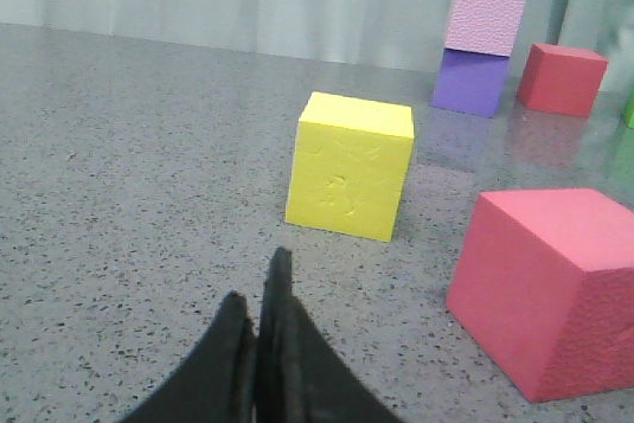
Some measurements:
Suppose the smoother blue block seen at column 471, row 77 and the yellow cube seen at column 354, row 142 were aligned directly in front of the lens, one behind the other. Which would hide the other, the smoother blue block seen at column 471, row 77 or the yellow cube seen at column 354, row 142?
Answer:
The yellow cube.
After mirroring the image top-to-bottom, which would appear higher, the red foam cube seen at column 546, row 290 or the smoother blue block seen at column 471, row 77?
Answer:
The red foam cube.
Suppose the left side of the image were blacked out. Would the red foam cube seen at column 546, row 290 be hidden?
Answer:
No.
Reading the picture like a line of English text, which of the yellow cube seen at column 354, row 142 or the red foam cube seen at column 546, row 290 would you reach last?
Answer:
The red foam cube.
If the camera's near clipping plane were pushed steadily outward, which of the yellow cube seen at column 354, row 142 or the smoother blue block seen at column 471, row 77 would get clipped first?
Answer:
The yellow cube.
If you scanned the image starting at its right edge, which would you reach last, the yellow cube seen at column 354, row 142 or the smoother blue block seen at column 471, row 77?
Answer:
The yellow cube.
